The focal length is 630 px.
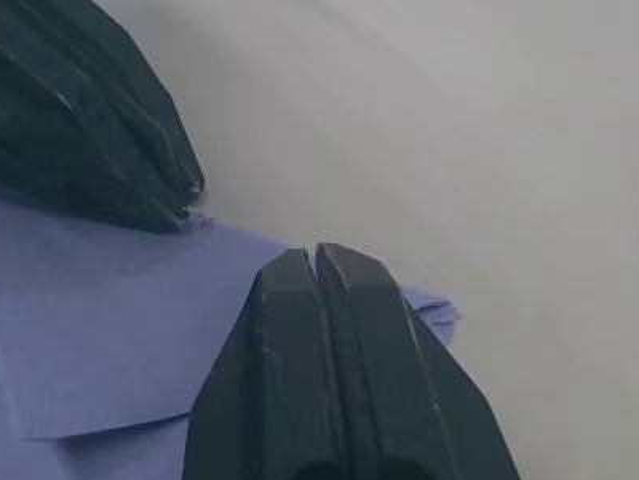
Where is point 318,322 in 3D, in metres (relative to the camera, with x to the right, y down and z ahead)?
(0.000, 0.009, 0.071)

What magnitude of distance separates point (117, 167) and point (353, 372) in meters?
0.050

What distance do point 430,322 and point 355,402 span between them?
0.161ft

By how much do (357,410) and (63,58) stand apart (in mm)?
63

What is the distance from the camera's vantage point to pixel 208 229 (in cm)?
11.1

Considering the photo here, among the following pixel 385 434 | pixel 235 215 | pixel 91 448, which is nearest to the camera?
pixel 385 434

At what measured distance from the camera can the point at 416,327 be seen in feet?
0.239

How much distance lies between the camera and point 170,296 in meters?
0.098

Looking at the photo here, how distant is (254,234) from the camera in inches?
4.50

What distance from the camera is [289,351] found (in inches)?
2.64

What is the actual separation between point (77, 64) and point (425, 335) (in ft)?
0.200

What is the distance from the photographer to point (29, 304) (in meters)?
0.093

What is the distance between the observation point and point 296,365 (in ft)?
0.216

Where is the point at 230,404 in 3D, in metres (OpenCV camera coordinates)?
(-0.009, 0.017, 0.065)

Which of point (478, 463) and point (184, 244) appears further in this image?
point (184, 244)

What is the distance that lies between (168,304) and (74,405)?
0.020 meters

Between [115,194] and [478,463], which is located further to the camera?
[115,194]

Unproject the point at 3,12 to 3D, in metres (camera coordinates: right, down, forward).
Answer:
(-0.045, -0.032, 0.083)

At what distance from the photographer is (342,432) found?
2.45 inches

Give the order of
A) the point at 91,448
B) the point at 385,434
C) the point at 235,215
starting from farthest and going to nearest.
the point at 235,215 > the point at 91,448 > the point at 385,434

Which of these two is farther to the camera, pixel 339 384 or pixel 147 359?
pixel 147 359

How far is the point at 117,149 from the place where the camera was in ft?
0.305

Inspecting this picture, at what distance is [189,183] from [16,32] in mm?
36
